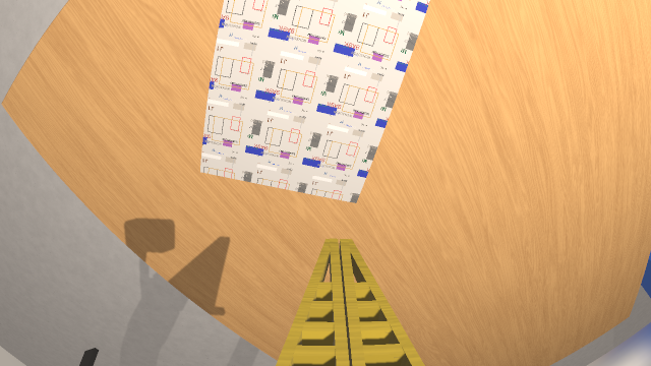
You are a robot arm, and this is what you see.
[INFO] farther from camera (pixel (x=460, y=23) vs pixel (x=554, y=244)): Pixel (x=554, y=244)
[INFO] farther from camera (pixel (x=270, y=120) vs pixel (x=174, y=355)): Pixel (x=174, y=355)
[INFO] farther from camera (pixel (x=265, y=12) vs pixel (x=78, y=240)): Pixel (x=78, y=240)
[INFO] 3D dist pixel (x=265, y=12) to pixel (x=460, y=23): 21.2 centimetres
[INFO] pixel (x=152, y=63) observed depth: 33.4 centimetres
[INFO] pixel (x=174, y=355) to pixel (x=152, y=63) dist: 221.0 centimetres
